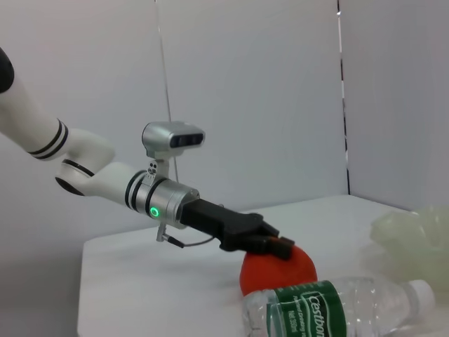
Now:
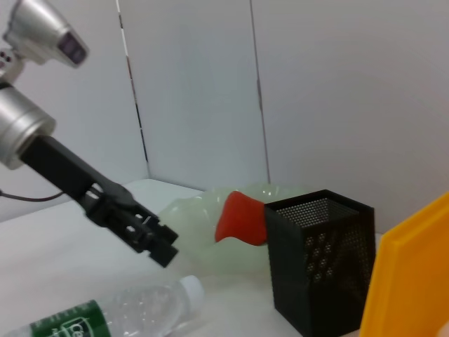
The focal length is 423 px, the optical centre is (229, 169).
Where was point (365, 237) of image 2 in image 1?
out of view
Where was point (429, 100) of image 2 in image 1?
out of view
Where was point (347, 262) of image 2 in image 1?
out of view
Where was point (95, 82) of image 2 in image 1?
[308, 99]
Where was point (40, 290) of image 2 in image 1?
hidden
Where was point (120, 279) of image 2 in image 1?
[333, 277]
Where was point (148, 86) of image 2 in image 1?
[359, 103]
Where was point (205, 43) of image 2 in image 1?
[432, 57]
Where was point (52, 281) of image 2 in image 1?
hidden
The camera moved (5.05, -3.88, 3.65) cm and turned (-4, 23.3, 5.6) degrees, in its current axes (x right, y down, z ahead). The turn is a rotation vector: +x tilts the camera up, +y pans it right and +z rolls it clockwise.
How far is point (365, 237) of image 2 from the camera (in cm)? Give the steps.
Match in image 1: out of view, so can't triangulate
Depth ~ 36.2 cm
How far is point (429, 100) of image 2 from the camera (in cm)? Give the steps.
Match in image 1: out of view, so can't triangulate
Depth ~ 46.0 cm
